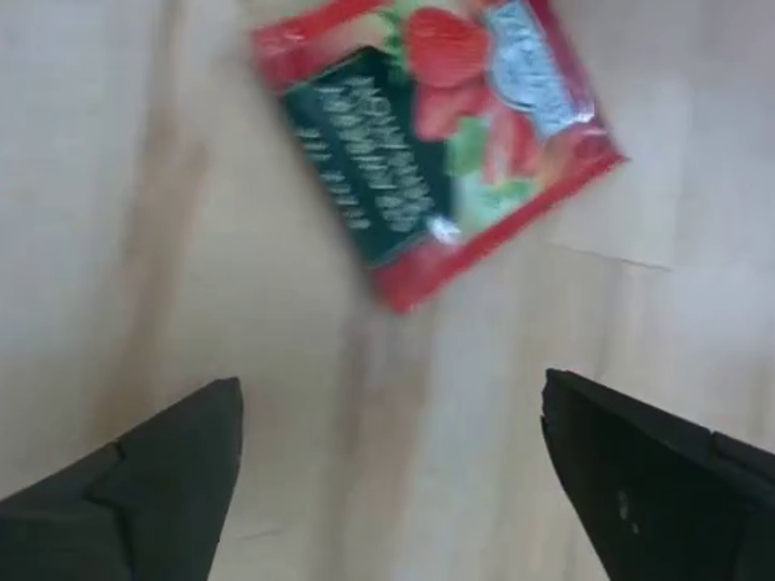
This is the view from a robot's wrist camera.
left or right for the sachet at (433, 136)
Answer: right
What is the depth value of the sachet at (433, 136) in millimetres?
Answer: 120
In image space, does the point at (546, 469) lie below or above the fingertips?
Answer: below
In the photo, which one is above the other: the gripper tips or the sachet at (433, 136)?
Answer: the sachet at (433, 136)
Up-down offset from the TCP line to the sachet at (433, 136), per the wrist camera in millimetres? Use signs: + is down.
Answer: -49
